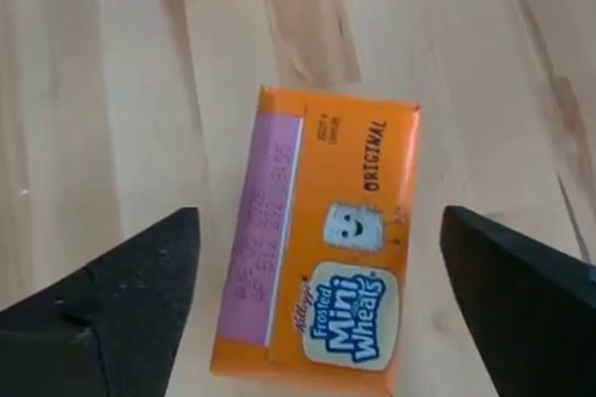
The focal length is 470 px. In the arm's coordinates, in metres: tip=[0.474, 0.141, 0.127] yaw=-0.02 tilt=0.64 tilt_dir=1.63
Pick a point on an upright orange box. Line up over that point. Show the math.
Upright orange box: at (320, 249)
Spot straight below the gripper: (334, 234)
Gap right in the picture: about -0.004 m
Gap up in the picture: about -0.004 m
Picture right, in the arm's axes = (cos(yaw), sin(yaw)) = (cos(-0.02), sin(-0.02)) = (1.000, -0.020)
Picture up, in the arm's axes = (-sin(yaw), cos(yaw)) = (0.020, 1.000)
Move = gap right * picture right + gap up * picture up = -0.004 * (1.000, -0.020) + (-0.004) * (0.020, 1.000) = (-0.004, -0.004) m
Goal = tip + move = (0.474, 0.141) + (-0.004, -0.004) = (0.470, 0.137) m
Length of the move = sqrt((-0.004)^2 + (-0.004)^2) = 0.006 m
Already lined up (within 0.02 m)? 0.006 < 0.02, so yes
